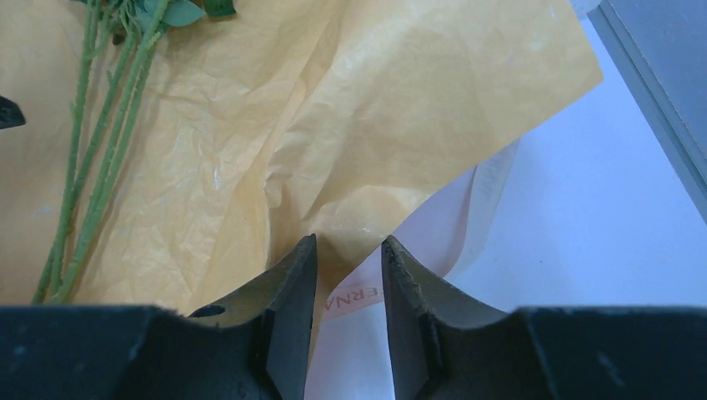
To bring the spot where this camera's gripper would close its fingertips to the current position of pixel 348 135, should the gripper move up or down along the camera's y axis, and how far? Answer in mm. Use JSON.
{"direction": "up", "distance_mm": 41}

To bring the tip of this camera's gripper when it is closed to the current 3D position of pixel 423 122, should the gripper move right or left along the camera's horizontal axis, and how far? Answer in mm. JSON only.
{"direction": "right", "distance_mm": 27}

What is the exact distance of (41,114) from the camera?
0.271m

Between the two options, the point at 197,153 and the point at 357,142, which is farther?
the point at 197,153

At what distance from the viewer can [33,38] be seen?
30.0cm

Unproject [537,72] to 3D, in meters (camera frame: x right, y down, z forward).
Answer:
(0.059, -0.041, 0.114)

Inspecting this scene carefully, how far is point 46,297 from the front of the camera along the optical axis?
22.3 centimetres

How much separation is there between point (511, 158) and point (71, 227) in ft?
1.031

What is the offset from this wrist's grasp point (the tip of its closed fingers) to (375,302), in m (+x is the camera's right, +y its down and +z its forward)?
(0.017, 0.046, 0.075)

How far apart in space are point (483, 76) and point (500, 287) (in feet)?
0.528

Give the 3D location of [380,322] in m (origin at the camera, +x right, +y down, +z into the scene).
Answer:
(0.018, 0.075, 0.221)

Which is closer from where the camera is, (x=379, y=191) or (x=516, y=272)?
(x=379, y=191)

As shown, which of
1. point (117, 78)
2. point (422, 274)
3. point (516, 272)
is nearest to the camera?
point (422, 274)

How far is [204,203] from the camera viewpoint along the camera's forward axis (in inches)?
9.81

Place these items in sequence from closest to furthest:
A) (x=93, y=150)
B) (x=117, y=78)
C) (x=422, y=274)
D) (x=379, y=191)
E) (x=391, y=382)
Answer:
(x=422, y=274), (x=379, y=191), (x=391, y=382), (x=93, y=150), (x=117, y=78)

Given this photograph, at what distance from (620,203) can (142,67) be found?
37.9cm

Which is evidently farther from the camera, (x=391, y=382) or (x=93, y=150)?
(x=93, y=150)

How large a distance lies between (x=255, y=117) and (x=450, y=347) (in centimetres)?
25.9

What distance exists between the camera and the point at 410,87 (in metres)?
0.121

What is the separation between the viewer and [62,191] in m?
0.250

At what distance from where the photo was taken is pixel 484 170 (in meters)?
0.266

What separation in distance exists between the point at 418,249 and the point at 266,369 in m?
0.190

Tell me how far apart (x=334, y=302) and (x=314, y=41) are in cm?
22.0

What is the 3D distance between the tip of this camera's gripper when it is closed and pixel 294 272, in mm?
51

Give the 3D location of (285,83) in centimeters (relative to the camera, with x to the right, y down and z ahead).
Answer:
(-5.3, -9.4, 28.9)

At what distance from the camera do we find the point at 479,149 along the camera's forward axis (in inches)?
5.01

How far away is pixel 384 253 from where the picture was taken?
129 millimetres
